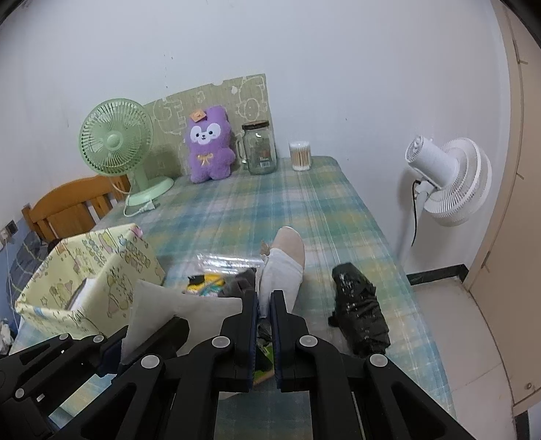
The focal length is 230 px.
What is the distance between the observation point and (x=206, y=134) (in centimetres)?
58.0

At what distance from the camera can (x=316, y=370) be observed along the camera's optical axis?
0.060 m

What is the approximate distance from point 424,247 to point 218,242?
97.9 cm

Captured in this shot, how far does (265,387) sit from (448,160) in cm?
67.6

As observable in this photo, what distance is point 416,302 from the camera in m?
0.210

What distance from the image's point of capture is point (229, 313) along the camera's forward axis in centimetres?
11.5

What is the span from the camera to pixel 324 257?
30.1 cm

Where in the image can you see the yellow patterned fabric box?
(99,274)

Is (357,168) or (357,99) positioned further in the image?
(357,168)

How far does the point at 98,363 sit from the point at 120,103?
590mm

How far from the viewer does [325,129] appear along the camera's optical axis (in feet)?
2.114

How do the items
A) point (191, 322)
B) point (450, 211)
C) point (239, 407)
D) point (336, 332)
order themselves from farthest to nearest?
point (450, 211), point (336, 332), point (239, 407), point (191, 322)

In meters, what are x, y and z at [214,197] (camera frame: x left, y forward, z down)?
(0.131, 0.524, -0.055)

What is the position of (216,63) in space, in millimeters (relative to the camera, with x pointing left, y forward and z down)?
(151, 538, -467)

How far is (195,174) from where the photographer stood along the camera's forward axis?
0.614 m

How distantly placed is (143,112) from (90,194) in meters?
0.517

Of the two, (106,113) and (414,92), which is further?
(414,92)

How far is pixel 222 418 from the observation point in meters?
0.137
